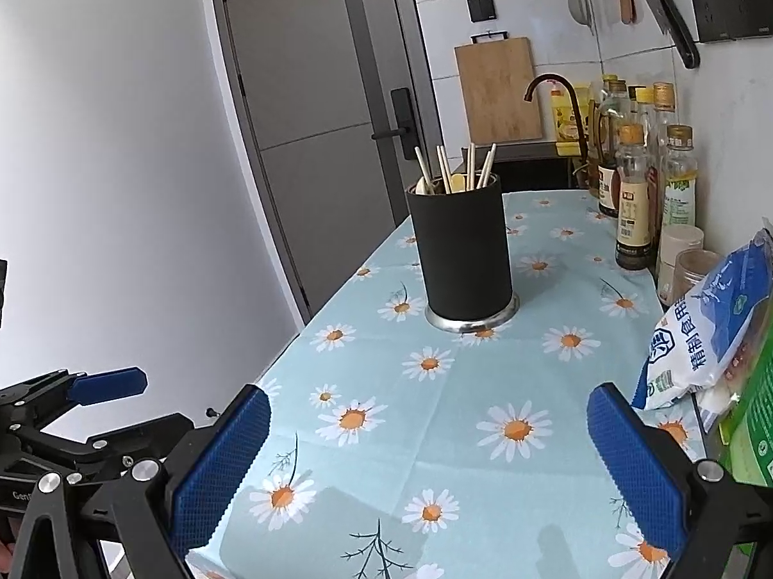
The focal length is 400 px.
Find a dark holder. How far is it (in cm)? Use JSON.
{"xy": [461, 229], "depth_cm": 41.0}
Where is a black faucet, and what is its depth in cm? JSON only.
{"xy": [550, 76], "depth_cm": 100.8}
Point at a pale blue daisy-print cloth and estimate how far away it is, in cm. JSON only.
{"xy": [429, 504], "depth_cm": 26.4}
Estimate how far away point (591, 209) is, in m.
0.736
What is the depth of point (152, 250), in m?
1.254
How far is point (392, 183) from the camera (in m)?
1.554
